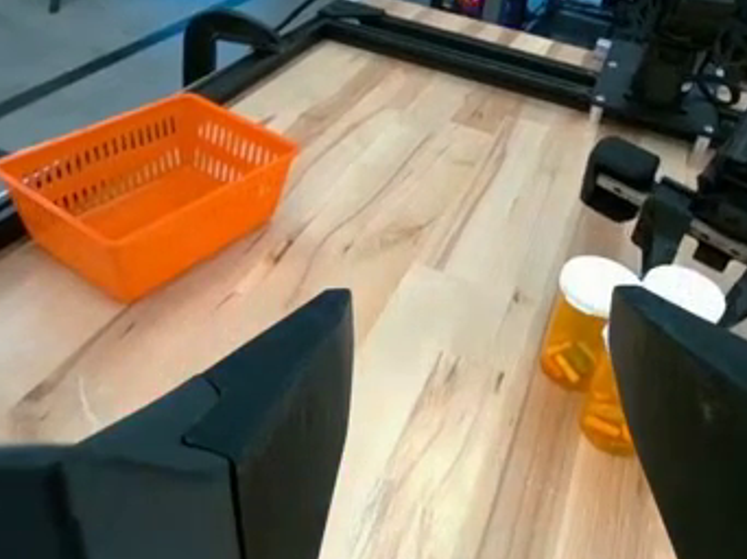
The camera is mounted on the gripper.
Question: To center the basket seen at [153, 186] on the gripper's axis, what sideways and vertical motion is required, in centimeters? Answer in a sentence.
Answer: The sideways and vertical offset from the gripper's axis to the basket seen at [153, 186] is 20.1 centimeters left and 10.6 centimeters down.

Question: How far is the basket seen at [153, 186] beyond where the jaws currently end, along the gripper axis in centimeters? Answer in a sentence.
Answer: That'd be 36.9 centimeters.

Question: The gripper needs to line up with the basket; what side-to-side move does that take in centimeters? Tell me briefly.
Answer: Approximately 20.1 centimeters left.

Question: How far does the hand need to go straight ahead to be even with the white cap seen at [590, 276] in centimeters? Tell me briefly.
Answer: 24.8 centimeters along the approach axis.

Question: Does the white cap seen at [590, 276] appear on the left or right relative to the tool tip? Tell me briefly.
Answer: Looks like right.

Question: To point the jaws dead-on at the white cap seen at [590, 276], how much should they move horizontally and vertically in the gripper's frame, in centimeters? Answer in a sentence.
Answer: Move the gripper 7.9 centimeters right and 11.5 centimeters down.

